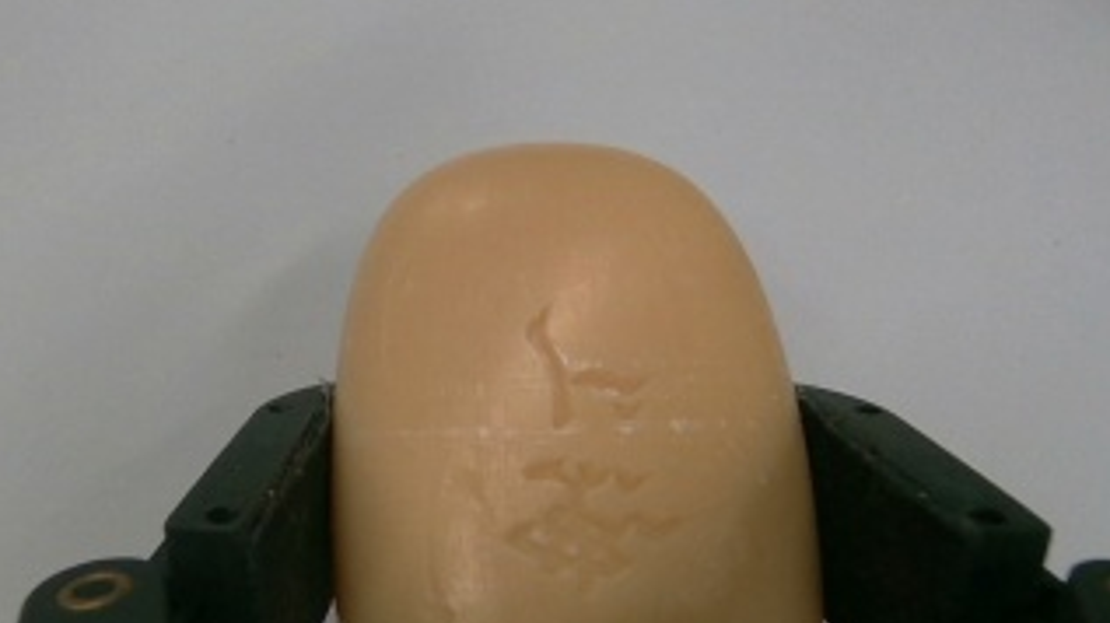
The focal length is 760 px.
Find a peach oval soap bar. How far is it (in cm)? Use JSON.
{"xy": [579, 547], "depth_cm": 7.5}
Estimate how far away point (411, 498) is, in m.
0.078
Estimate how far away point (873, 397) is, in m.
0.143
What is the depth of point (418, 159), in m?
0.161
